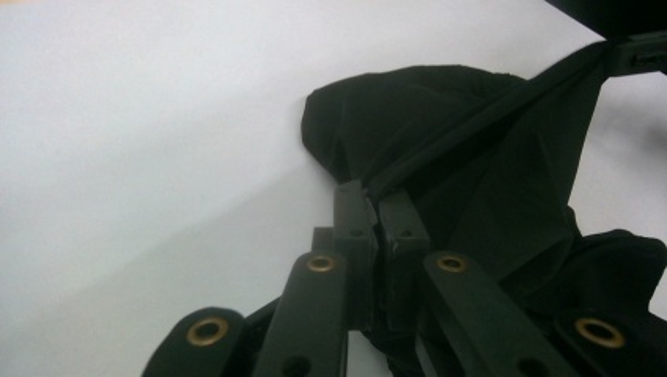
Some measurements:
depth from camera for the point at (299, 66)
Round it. About 10 in.
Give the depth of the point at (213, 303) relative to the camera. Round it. The depth is 6 in.
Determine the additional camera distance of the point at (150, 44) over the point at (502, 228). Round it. Approximately 2 in.
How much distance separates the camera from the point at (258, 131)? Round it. 8 in, roughly.
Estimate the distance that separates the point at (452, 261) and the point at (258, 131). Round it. 6 in or so.
